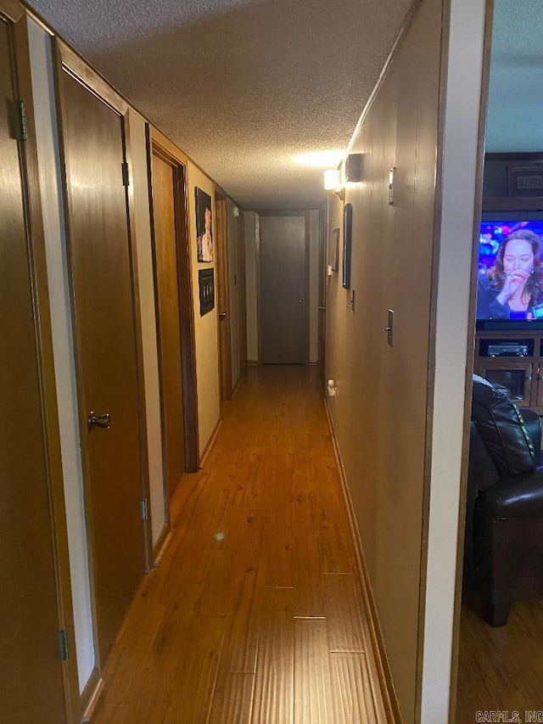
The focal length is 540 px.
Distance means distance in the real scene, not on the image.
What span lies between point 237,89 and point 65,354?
3.91 ft

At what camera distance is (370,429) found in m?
2.32

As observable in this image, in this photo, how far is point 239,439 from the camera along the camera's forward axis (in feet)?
14.5

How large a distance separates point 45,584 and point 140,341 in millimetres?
1150

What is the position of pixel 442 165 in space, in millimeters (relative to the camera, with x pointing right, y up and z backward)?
(390, 449, -1228)

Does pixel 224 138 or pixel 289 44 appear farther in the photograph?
pixel 224 138

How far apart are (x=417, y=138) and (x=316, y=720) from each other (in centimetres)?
180

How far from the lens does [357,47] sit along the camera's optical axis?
5.47 feet

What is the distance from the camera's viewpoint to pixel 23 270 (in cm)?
139

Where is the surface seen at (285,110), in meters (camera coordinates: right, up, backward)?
(0.06, 1.10, -2.35)

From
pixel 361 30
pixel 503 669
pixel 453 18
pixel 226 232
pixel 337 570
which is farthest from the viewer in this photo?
pixel 226 232

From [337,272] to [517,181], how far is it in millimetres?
2087

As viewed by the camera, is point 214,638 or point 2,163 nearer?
point 2,163

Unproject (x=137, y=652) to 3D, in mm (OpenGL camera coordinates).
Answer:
(-508, -1102, -2045)

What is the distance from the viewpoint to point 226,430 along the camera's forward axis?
4637 millimetres

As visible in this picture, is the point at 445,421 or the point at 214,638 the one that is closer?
the point at 445,421

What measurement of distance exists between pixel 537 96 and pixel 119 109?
2131 millimetres

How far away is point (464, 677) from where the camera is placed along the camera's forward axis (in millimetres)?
1885

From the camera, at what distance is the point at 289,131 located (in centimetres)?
271

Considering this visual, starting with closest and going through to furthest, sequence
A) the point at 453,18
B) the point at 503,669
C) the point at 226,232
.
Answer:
the point at 453,18 → the point at 503,669 → the point at 226,232

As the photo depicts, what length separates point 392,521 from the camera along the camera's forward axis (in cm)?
184

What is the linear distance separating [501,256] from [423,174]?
3.88m

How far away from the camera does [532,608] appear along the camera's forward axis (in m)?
2.26
